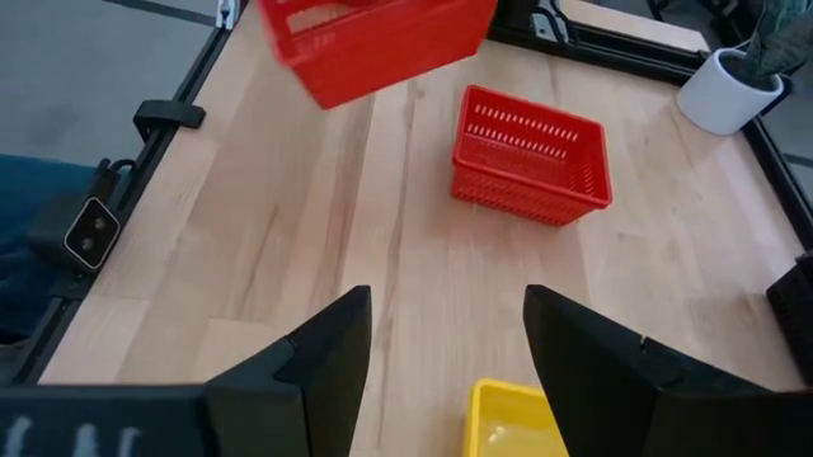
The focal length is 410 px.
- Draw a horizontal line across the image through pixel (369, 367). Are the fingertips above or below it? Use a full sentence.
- The fingertips appear above pixel (369, 367) in the image.
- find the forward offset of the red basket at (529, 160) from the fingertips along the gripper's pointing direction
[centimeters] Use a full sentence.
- Looking down the gripper's axis, the fingertips are behind the red basket at (529, 160) by 36.8 cm.
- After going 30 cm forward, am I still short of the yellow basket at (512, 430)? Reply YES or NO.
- NO.
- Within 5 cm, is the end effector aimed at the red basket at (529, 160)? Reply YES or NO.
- NO.
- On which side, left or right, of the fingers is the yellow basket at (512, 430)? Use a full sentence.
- Aligning the TCP with the yellow basket at (512, 430) requires a shift to the right.
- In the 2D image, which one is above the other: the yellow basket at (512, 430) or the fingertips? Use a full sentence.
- The fingertips appear above the yellow basket at (512, 430) in the 2D image.
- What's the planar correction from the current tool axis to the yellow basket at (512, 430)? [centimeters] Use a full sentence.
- In the gripper's own frame, pointing the fingers straight at the yellow basket at (512, 430) calls for a shift of 6.7 cm to the right and 18.9 cm down.
